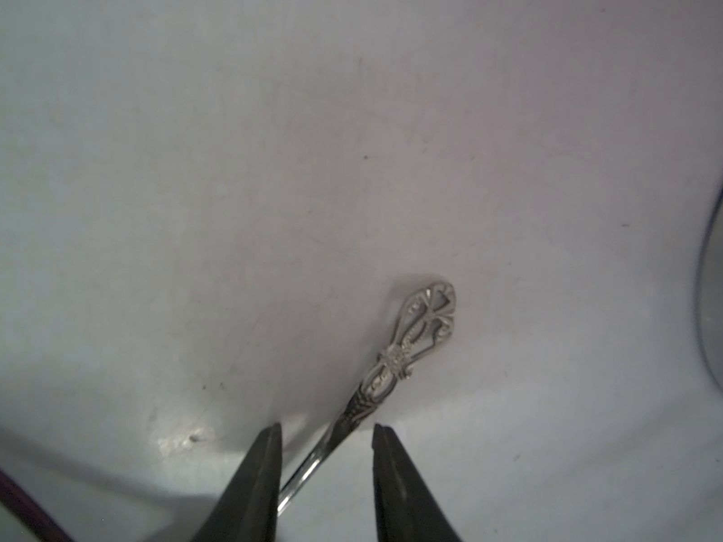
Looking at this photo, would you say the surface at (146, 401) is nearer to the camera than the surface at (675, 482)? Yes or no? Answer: Yes.
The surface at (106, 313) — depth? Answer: Roughly 2.8 inches.
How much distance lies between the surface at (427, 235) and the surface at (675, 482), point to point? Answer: Roughly 6.5 inches.
